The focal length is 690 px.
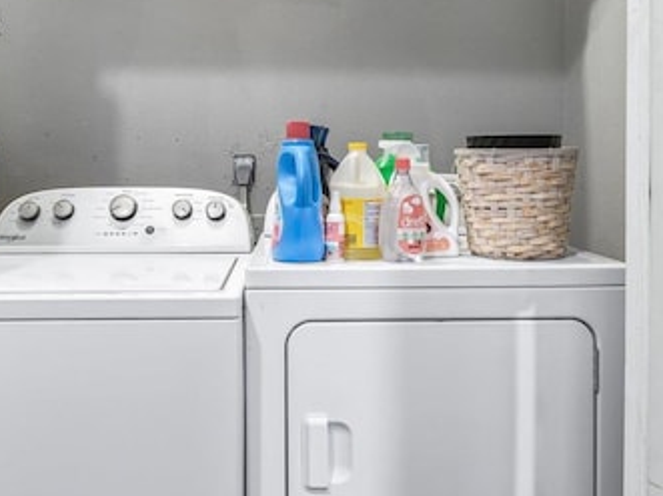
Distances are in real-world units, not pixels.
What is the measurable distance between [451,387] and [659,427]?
0.38 metres

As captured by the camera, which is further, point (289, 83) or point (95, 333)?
point (289, 83)

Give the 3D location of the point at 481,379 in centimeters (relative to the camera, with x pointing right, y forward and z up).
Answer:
(28, 134, -24)

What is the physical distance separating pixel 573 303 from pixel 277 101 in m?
1.14

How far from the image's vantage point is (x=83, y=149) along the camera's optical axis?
2.11m

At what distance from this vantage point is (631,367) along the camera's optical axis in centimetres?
110

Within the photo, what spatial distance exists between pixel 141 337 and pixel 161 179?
0.99 meters

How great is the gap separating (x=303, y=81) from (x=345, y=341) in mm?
1065

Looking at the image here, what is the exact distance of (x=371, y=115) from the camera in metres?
2.13

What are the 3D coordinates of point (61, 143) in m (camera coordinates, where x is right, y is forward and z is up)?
(-0.85, 2.10, 0.33)

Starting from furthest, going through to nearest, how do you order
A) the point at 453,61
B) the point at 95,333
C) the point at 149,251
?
1. the point at 453,61
2. the point at 149,251
3. the point at 95,333

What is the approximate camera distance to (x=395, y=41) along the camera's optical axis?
2.12m

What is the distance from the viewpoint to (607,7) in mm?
1839

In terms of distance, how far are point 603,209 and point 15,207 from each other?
5.18 feet

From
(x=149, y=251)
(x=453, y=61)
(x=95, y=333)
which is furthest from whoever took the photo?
(x=453, y=61)

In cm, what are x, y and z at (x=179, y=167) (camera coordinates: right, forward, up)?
(-48, 213, 25)

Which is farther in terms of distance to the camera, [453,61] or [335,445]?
[453,61]

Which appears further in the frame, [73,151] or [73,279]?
[73,151]

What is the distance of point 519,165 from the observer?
1.41 m

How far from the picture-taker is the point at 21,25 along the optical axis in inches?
81.0

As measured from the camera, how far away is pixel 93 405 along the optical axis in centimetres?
123

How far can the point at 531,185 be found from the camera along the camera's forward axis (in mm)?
1408

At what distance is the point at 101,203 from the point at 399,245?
881mm
